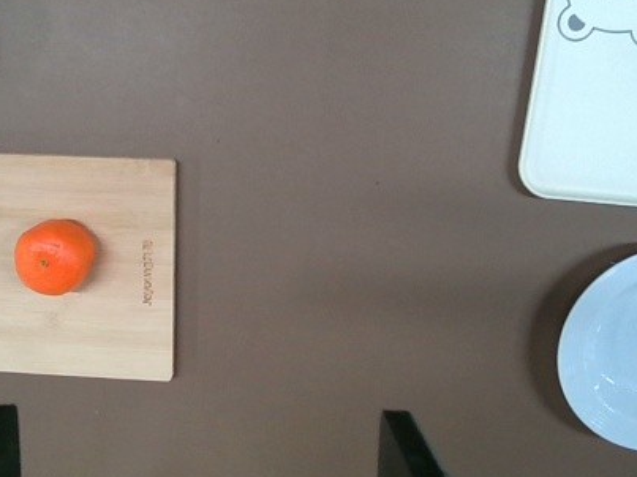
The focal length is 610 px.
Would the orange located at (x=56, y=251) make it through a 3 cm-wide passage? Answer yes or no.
no
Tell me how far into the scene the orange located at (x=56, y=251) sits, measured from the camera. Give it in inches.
23.0 in
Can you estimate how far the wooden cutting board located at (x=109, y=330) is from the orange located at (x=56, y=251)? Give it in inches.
4.7 in
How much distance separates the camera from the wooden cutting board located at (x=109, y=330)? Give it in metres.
0.653 m
